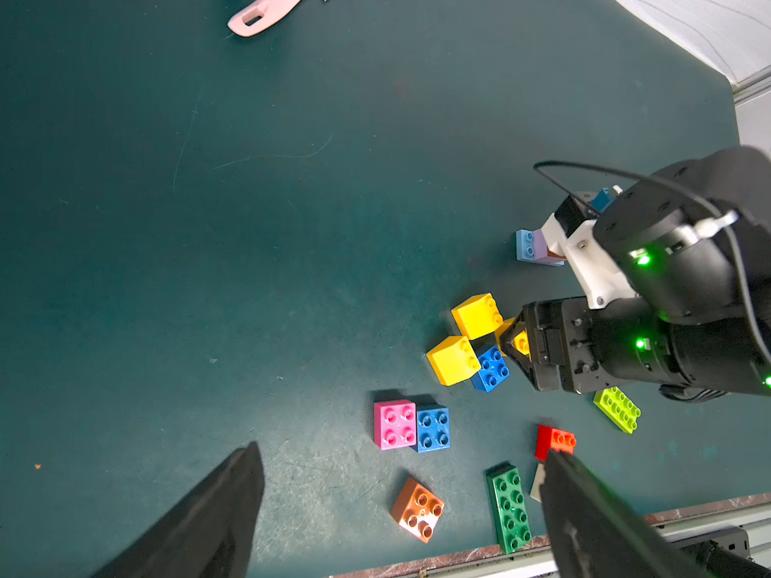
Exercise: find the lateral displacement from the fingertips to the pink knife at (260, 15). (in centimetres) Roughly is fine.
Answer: Close to 12 centimetres to the left.
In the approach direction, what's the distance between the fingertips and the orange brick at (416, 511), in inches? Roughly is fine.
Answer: That'd be 4 inches.
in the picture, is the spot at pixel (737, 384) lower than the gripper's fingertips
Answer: No.
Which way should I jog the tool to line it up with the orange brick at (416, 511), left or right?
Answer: Right for the orange brick at (416, 511).
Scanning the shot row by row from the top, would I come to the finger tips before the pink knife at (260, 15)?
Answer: No.
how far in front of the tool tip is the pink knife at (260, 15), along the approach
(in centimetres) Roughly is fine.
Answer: 29 centimetres from the fingertips.
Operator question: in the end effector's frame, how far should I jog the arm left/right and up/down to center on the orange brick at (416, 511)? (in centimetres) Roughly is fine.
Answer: It's 1 centimetre to the right and 19 centimetres down in the gripper's frame.
